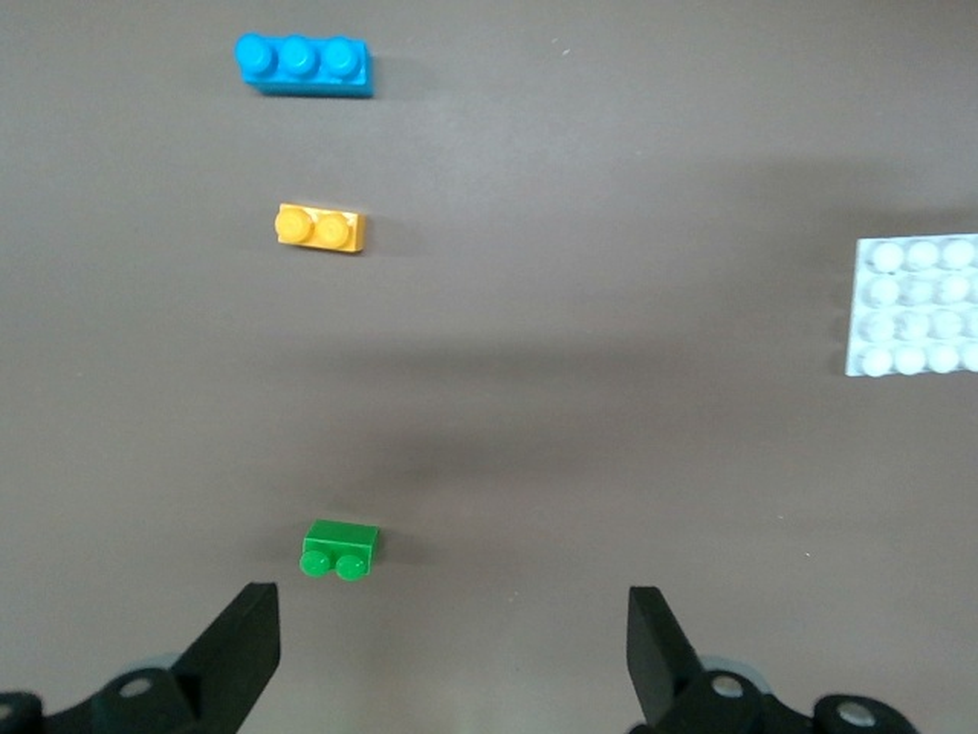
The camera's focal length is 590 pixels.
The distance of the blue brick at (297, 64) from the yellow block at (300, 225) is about 11.5 centimeters.
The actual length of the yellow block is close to 6.8 centimeters.
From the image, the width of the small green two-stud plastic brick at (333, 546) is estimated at 6.3 centimeters.
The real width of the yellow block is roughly 3.0 centimeters.
